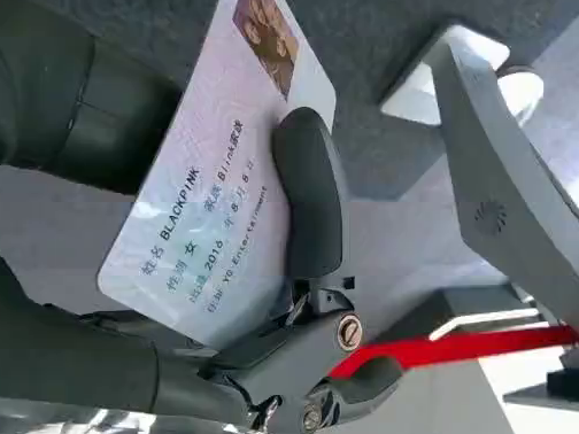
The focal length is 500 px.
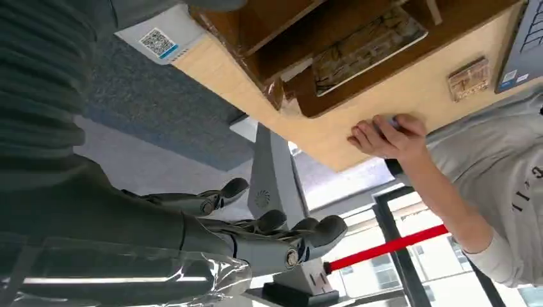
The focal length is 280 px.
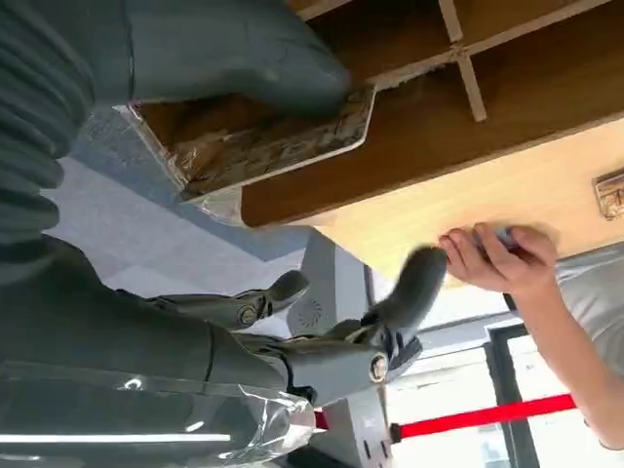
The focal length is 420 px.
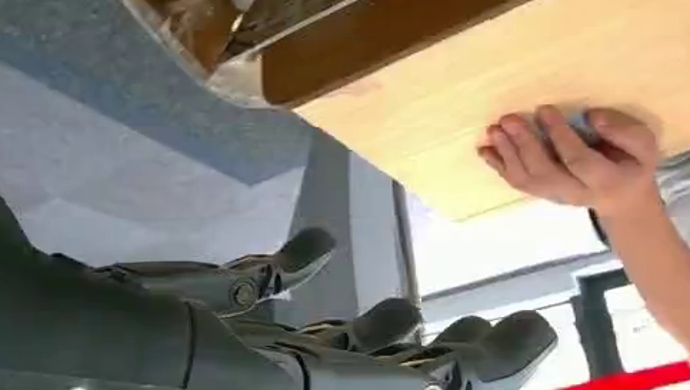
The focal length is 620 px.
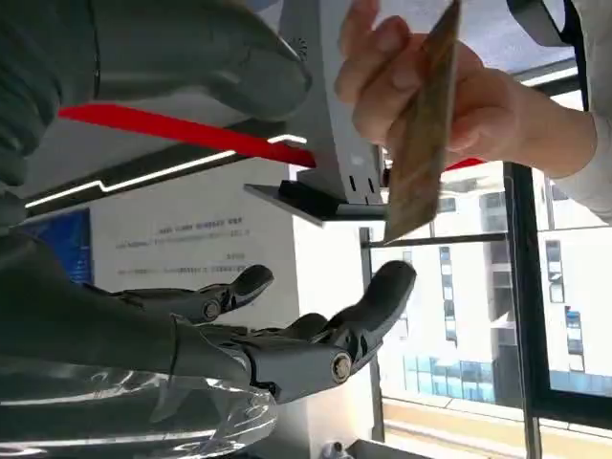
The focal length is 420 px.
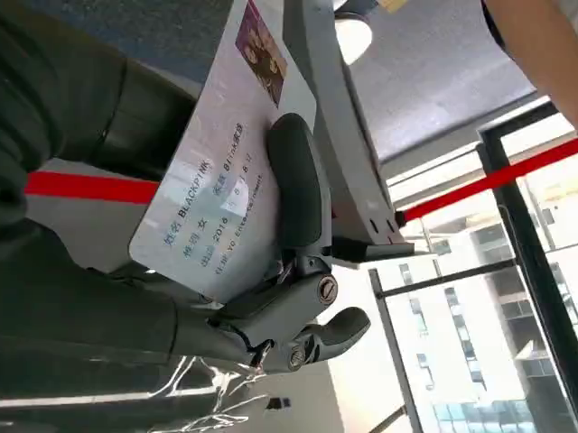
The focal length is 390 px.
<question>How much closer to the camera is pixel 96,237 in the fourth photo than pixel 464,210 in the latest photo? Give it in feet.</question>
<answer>3.4 feet</answer>
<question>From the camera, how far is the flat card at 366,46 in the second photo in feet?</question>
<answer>0.5 feet</answer>
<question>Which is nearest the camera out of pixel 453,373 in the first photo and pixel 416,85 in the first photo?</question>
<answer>pixel 416,85 in the first photo</answer>
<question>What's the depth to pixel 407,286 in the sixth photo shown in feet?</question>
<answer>12.2 feet</answer>
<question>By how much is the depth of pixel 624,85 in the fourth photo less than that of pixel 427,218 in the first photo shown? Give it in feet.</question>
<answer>6.0 feet</answer>
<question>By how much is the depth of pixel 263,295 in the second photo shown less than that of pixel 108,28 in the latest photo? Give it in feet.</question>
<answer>0.9 feet</answer>
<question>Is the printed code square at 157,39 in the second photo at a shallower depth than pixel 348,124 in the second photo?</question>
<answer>yes</answer>
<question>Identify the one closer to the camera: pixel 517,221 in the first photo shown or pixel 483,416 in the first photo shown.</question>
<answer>pixel 517,221 in the first photo shown</answer>
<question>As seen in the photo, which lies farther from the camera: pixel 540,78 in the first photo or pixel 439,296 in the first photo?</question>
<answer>pixel 439,296 in the first photo</answer>
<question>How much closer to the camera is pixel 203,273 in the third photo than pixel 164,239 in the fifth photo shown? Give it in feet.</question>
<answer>6.0 feet</answer>
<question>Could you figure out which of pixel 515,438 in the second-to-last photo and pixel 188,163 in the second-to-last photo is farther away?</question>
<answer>pixel 188,163 in the second-to-last photo</answer>
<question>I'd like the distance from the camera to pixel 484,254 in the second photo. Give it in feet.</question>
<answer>2.3 feet</answer>
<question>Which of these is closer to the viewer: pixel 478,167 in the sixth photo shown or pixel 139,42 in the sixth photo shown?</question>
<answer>pixel 139,42 in the sixth photo shown</answer>
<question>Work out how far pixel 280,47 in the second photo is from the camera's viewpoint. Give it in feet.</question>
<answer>0.6 feet</answer>
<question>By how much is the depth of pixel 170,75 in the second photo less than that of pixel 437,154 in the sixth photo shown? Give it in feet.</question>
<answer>6.5 feet</answer>
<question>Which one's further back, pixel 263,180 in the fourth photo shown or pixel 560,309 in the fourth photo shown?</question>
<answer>pixel 560,309 in the fourth photo shown</answer>
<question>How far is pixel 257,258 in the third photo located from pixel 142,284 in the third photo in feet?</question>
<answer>2.2 feet</answer>
